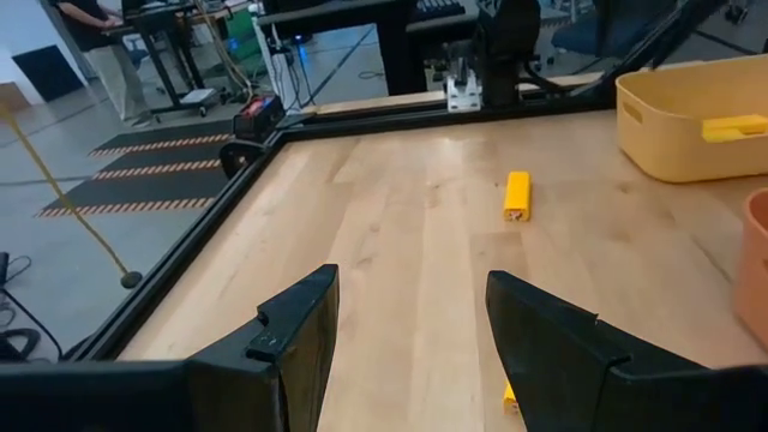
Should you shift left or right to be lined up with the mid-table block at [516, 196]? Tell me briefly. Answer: Easy: right.
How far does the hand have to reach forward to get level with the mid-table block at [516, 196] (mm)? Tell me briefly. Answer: 292 mm in the pointing direction.
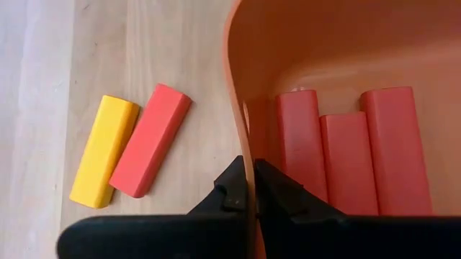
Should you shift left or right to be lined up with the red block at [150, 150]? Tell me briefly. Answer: Easy: left.
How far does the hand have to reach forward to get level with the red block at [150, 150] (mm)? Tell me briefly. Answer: 40 mm in the pointing direction.
